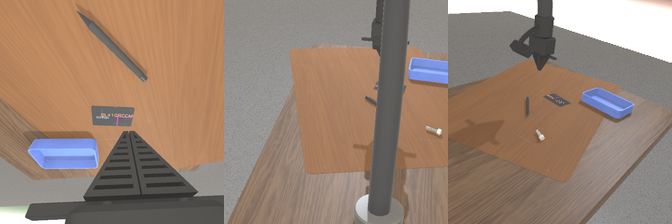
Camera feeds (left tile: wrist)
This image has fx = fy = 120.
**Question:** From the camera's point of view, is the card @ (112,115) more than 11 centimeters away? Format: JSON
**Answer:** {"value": true}

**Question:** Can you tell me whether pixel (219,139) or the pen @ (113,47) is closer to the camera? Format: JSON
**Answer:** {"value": "pen @ (113,47)"}

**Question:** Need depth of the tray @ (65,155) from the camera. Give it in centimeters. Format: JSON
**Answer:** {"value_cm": 35.3}

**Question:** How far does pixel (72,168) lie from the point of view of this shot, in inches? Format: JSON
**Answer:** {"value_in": 13.8}

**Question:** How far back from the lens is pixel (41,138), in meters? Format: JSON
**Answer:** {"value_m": 0.308}

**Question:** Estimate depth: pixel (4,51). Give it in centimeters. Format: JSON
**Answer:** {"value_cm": 17.6}

